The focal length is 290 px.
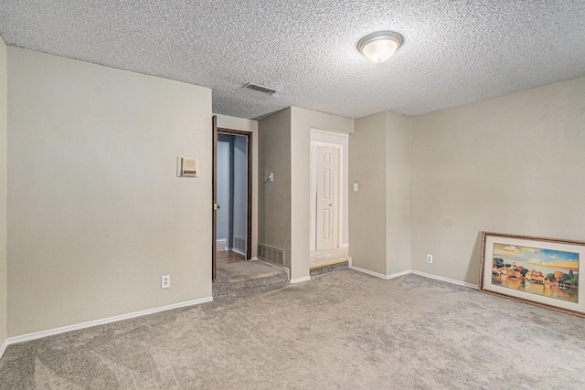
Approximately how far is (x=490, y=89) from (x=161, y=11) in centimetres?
339

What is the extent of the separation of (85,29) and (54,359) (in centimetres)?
245

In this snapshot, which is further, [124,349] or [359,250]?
[359,250]

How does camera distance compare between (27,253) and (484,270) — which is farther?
(484,270)

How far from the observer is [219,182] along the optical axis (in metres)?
6.24

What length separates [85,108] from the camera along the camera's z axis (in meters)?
2.64

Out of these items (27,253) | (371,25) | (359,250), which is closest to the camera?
(371,25)

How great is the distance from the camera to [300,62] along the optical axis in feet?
8.69

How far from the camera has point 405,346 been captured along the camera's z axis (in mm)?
2342

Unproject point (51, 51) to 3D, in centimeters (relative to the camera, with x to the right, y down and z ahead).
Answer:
(-205, -122, 246)

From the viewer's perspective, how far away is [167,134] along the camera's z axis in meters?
3.04

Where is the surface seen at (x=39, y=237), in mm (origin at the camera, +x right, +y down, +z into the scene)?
(-2140, 364, 2449)

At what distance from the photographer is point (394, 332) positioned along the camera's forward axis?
2574 millimetres

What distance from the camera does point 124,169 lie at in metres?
2.81

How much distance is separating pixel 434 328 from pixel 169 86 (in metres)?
3.55

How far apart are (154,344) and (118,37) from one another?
2451mm

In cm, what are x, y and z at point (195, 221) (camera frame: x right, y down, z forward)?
(-109, 30, 323)

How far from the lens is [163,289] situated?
3.03 m

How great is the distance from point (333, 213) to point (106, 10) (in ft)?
16.1

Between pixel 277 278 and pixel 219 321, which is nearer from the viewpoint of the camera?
pixel 219 321

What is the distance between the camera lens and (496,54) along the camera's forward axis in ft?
8.07

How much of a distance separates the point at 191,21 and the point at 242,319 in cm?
258

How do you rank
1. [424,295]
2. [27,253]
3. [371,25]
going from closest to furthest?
[371,25]
[27,253]
[424,295]
